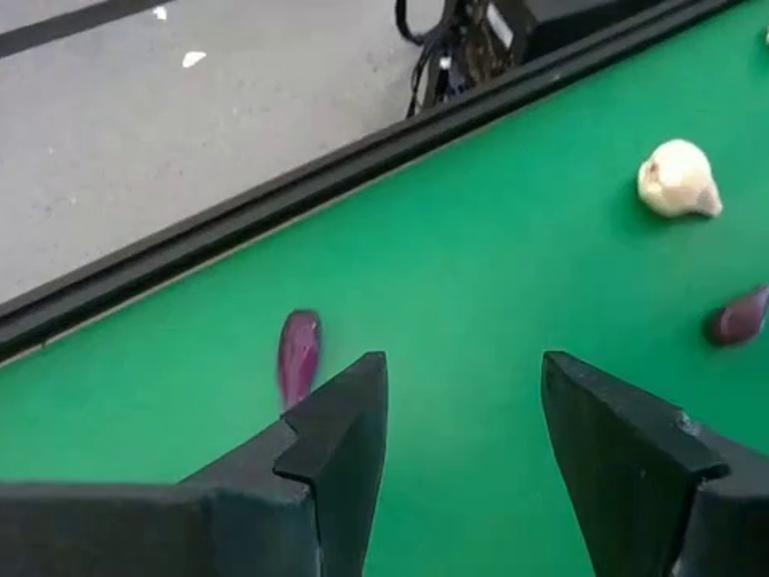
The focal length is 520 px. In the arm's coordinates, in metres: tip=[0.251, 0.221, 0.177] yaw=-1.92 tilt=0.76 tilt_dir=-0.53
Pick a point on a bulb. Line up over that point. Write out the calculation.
Bulb: at (680, 177)
Spot straight below the gripper: (381, 459)
Gap right in the picture ≈ 0.178 m
Gap up in the picture ≈ 0.168 m
Picture right, in the arm's axes = (cos(yaw), sin(yaw)) = (cos(-1.92), sin(-1.92)) = (-0.342, -0.940)
Picture up, in the arm's axes = (-sin(yaw), cos(yaw)) = (0.940, -0.342)
Move = gap right · picture right + gap up · picture up = 0.178 · (-0.342, -0.940) + 0.168 · (0.940, -0.342) = (0.097, -0.225) m
Goal = tip + move = (0.251, 0.221) + (0.097, -0.225) = (0.348, -0.004) m
Length of the move = √(0.097² + (-0.225)²) = 0.245 m
Lined up to begin with (within 0.02 m)? 0.245 ≥ 0.02, so no
